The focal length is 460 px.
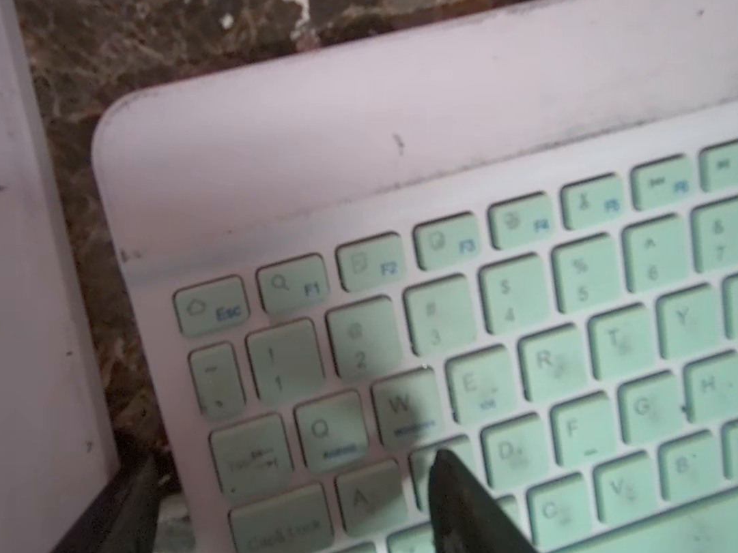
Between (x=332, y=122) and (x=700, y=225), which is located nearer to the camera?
(x=332, y=122)

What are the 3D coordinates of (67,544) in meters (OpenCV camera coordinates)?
(-0.046, 0.038, 0.068)

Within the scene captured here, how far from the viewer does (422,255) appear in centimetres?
10.1

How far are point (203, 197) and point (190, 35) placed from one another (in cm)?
3.0

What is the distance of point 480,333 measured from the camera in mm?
107

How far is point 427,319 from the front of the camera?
0.339 ft

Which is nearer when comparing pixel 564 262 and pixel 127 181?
pixel 127 181

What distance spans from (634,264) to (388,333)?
0.186ft

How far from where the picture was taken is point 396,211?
9.7 centimetres

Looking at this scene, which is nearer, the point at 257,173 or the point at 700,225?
the point at 257,173

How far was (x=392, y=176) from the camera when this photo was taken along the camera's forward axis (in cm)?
9.5

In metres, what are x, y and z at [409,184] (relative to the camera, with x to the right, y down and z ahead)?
(0.008, -0.018, 0.097)

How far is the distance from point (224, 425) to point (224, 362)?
0.013m

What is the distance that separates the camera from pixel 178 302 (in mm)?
88

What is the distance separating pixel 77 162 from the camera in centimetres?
8.0

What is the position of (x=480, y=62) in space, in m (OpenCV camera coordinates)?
(0.022, -0.041, 0.095)

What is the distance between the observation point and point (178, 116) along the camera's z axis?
0.080 metres

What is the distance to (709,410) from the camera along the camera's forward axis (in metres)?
0.127

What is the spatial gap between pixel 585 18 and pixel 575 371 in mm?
71

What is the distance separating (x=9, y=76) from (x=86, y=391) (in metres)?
0.059

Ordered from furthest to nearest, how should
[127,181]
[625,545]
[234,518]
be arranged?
[625,545] > [234,518] > [127,181]

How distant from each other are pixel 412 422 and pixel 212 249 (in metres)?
0.056

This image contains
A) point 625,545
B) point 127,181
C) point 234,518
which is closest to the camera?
point 127,181
